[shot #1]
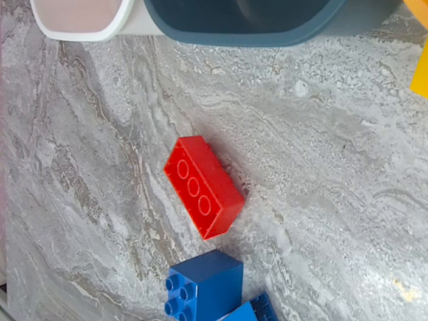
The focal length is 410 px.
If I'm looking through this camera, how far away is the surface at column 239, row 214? About 12.3 in.
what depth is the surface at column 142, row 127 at About 16.0 in.
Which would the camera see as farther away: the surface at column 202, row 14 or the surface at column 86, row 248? The surface at column 86, row 248.
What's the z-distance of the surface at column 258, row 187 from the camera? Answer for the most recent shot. About 11.6 in.
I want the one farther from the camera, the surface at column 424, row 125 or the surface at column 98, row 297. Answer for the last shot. The surface at column 98, row 297.
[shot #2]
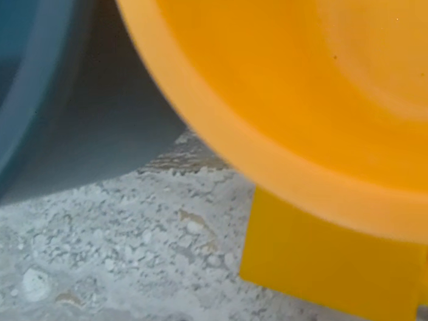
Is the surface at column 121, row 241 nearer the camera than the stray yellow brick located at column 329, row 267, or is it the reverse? The stray yellow brick located at column 329, row 267.
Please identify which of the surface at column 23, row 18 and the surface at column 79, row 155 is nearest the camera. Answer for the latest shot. The surface at column 79, row 155.
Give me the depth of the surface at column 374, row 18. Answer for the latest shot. About 4.0 in.
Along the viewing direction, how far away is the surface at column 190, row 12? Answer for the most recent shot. About 2.5 in.
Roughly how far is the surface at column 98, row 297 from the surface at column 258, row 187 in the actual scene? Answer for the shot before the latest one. About 10.9 in.
